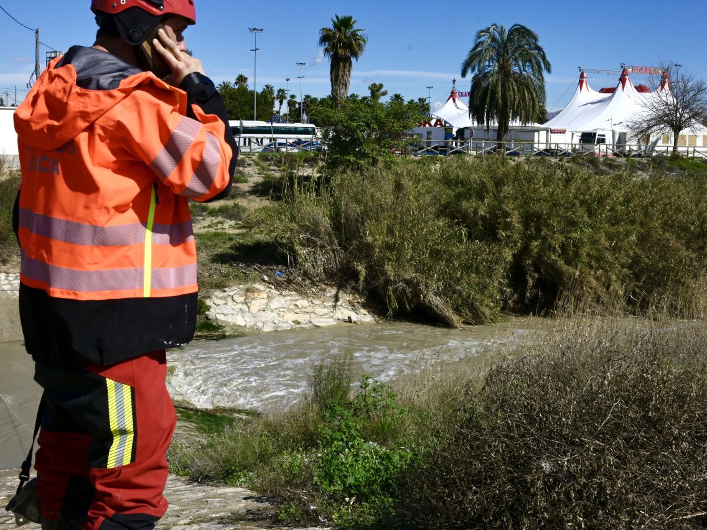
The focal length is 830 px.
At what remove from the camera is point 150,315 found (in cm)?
250

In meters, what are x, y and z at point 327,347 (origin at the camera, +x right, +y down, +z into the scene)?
(-0.53, 1.71, 17.51)

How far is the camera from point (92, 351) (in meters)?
2.44

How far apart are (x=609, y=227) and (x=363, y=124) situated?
7699 mm

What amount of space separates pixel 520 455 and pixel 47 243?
2313mm

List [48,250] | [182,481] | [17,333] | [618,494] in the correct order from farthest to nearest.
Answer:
[17,333], [182,481], [618,494], [48,250]

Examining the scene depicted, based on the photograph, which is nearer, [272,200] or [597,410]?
[597,410]

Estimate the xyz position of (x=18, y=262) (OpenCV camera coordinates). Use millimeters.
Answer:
(-8650, -90, 22637)

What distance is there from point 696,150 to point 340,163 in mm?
30544

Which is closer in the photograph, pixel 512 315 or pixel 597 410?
pixel 597 410

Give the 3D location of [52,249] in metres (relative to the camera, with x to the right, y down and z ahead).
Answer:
(-0.86, -0.05, 2.50)

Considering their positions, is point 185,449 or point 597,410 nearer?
point 597,410

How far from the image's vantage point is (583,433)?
3784 mm

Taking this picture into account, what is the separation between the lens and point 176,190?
8.17 feet

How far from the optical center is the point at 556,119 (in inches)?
2368

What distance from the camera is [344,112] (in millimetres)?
23921

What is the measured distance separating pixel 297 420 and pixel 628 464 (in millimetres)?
4561

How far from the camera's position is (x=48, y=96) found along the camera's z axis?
2.49m

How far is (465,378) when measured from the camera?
8.12 m

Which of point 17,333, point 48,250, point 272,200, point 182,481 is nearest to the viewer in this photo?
point 48,250

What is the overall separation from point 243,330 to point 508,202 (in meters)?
7.08

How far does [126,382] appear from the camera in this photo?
250 centimetres

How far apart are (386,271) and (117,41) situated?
17.2 meters
